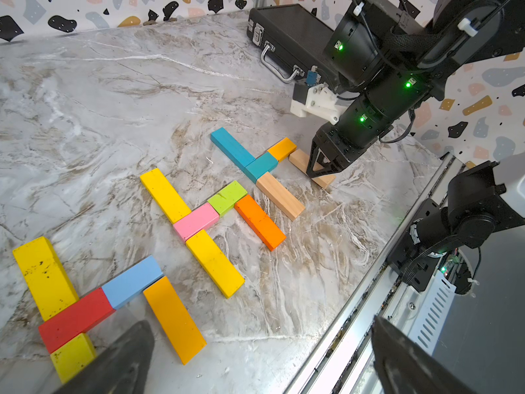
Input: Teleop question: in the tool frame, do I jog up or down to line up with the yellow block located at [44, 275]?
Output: Go down.
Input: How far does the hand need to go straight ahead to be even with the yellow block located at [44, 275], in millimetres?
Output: 121 mm forward.
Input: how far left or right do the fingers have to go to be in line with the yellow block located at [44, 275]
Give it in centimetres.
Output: Probably 23.9 cm to the left.
